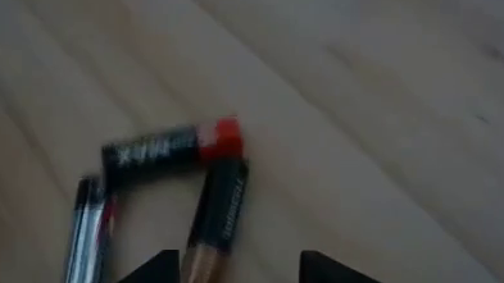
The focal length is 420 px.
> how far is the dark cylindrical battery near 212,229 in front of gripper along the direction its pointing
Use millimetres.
22
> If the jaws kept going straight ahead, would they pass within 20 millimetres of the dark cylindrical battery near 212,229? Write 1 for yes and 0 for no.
1
